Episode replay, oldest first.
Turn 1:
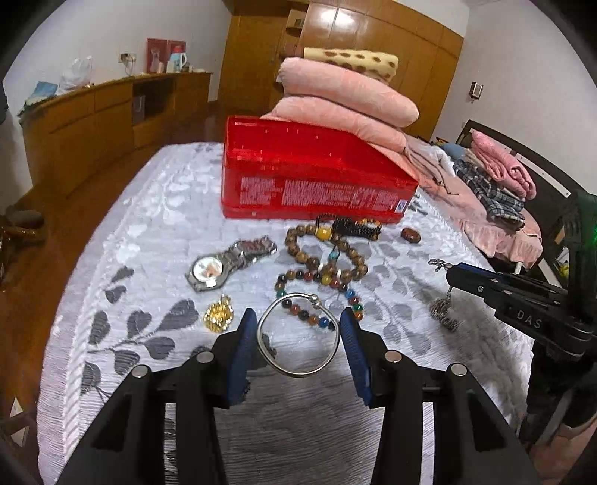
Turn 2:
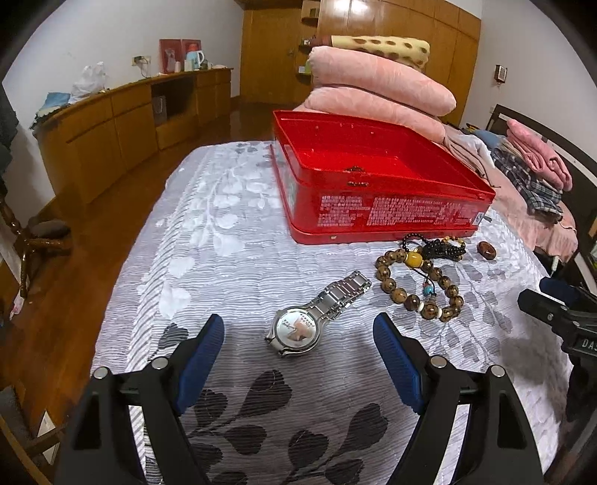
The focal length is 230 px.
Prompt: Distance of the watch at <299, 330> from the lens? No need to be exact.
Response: Around 0.13 m

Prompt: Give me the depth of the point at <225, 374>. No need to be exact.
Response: Around 0.11 m

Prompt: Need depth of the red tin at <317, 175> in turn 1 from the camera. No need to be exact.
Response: Around 0.22 m

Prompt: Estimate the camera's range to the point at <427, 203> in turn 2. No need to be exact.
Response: Around 0.18 m

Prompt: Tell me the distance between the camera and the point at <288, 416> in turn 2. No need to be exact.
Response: Around 0.10 m

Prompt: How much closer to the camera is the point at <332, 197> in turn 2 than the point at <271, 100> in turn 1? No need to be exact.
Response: 2.92 m

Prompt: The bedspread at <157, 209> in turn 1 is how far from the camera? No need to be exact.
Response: Around 0.22 m

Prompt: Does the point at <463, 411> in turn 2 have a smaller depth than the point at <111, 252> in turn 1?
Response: Yes

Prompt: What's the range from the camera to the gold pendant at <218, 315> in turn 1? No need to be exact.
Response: Around 0.15 m

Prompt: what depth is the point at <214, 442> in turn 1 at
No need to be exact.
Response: Around 0.04 m

